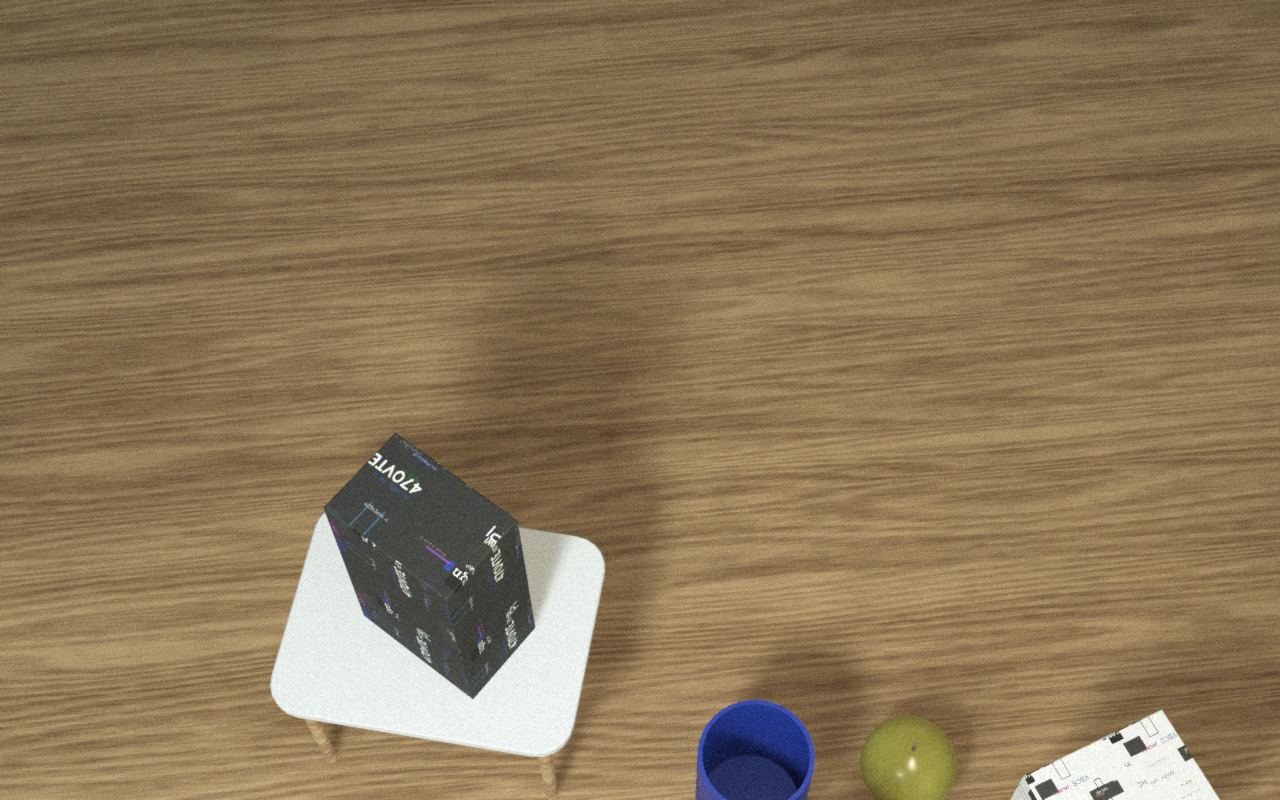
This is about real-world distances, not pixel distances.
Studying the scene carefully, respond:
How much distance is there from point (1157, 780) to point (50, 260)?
0.950 metres

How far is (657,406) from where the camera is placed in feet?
4.569

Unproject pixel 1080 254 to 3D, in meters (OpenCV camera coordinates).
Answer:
(0.359, -0.118, 1.458)

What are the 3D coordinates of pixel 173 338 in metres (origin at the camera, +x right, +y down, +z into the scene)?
(-0.372, -0.049, 1.429)

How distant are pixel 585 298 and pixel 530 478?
167mm

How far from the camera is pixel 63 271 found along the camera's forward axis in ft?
4.797

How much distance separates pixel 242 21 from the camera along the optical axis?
62.68 inches

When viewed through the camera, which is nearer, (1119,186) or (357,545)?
(357,545)

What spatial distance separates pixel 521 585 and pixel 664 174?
520 millimetres

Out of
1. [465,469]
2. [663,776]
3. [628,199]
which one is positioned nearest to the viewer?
[663,776]

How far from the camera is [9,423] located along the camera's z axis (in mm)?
1392

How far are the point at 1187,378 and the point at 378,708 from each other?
683 millimetres

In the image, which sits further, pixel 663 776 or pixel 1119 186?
pixel 1119 186

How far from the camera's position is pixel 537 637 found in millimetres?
1158

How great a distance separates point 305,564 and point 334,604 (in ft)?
0.118

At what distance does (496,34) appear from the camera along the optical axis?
1581mm

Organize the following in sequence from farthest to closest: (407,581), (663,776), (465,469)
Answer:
(465,469)
(663,776)
(407,581)

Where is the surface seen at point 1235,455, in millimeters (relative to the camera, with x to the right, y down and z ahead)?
(454, 42, 1365)

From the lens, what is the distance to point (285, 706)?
1.137 metres

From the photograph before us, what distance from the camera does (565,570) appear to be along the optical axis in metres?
1.181

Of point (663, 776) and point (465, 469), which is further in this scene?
point (465, 469)

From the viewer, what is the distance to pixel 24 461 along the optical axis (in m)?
1.376

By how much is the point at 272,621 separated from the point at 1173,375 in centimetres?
71.5
